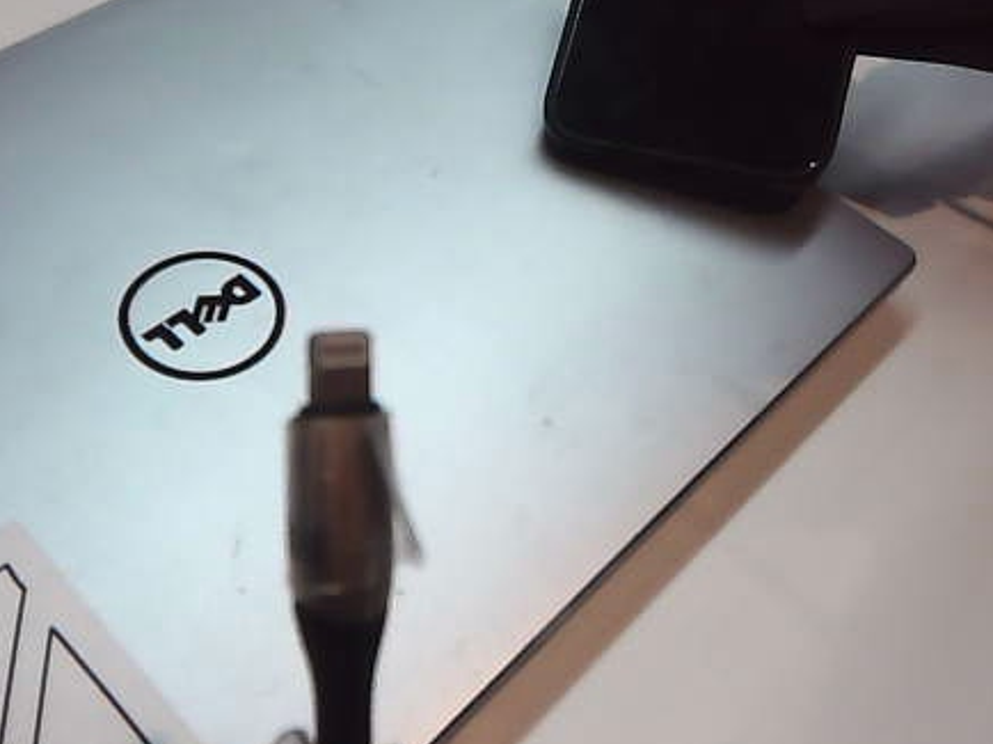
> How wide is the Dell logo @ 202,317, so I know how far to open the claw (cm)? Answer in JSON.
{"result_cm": 3.9}
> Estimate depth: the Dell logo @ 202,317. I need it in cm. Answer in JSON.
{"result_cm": 25.7}
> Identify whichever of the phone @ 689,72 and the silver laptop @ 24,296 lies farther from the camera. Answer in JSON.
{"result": "phone"}
